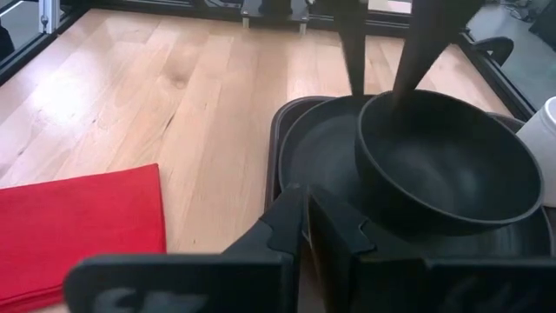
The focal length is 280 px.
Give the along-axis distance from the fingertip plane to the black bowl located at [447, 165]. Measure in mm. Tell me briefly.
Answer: 178 millimeters forward.
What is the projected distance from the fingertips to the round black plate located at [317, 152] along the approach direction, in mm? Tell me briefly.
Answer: 203 millimeters.
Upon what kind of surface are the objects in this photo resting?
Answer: The objects are resting on a light wooden tabletop.
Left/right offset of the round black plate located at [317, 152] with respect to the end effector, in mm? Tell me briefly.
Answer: Estimate: 33 millimeters right.
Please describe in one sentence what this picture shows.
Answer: The picture shows a black bowl above a round black plate on a dark tray, with a red cloth lying to the left on a light wooden tabletop.
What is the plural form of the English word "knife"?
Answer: The plural is "knives".
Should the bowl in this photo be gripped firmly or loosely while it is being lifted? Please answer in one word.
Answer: Firmly
